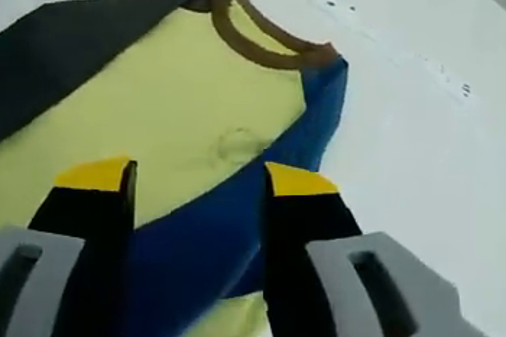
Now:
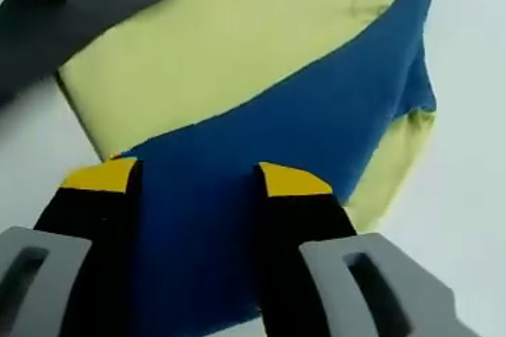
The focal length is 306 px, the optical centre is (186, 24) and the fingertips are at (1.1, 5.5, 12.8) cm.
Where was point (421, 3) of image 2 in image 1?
[327, 123]
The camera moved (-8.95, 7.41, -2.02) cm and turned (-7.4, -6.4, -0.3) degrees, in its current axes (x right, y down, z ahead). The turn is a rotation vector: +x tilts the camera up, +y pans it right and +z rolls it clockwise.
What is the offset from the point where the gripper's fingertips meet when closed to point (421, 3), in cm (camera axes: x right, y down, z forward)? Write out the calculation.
Same point in image 1: (327, 123)
Lens distortion: too large to triangulate
Depth by eye ≈ 21.4 cm
Right of the camera ≈ 21.0 cm
Down from the camera ≈ -1.9 cm
From the fingertips = (right, down, depth) - fingertips = (21.0, -1.9, 21.4) - (1.1, 5.5, 12.8) = (19.9, -7.4, 8.6) cm
Between the fingers? no
